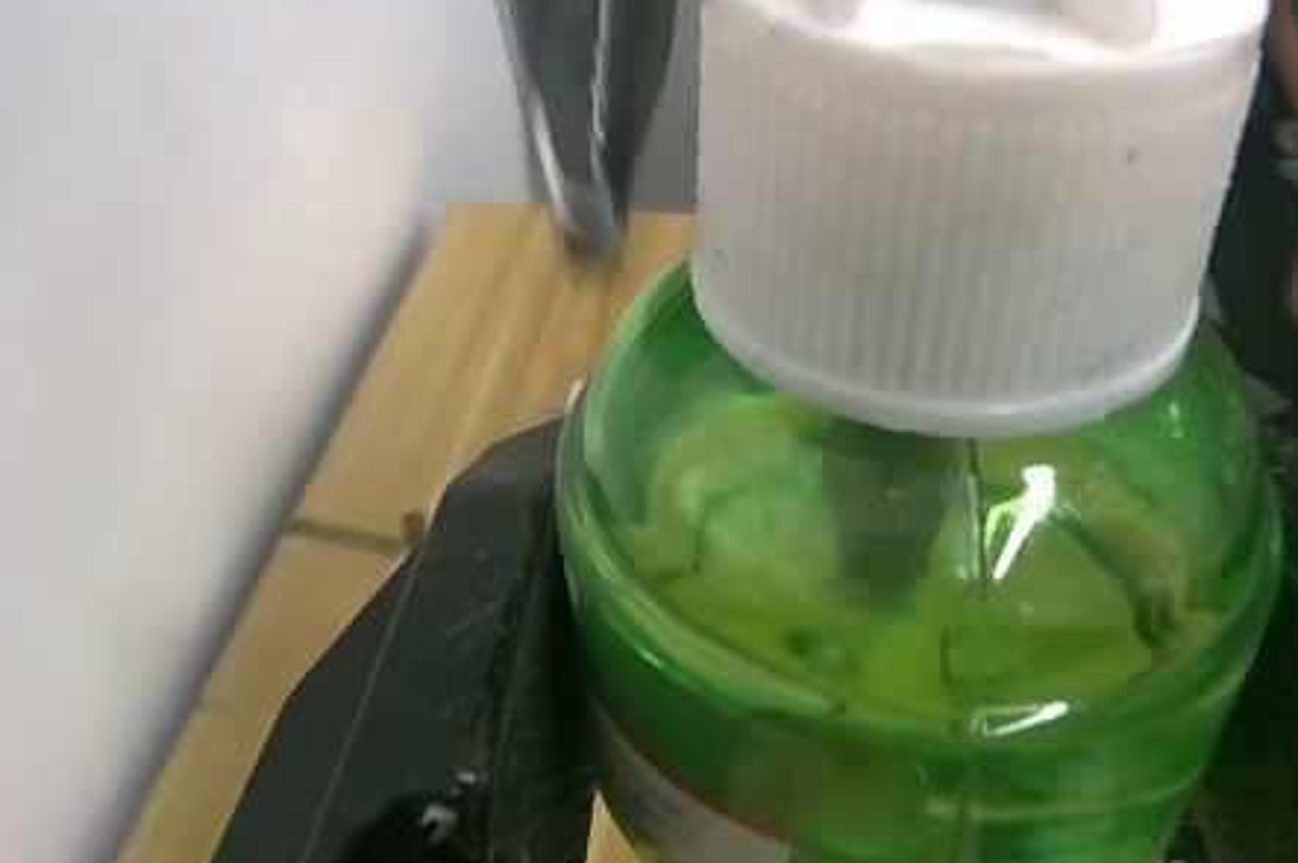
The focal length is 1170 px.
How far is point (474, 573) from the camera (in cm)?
6.6
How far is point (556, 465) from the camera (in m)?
0.073
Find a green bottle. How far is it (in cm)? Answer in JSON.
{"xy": [923, 506], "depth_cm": 5.9}
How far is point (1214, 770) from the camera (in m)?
0.075
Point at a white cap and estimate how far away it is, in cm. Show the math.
Pixel: (988, 7)
Edges: (707, 21), (1255, 44)
Size in the image = √((1255 - 707)² + (44 - 21)²) = 548 px
Real size ≈ 2.6 cm
Depth = focal length · real size / size in the image = 1170 · 2.6 / 548 = 5.6 cm
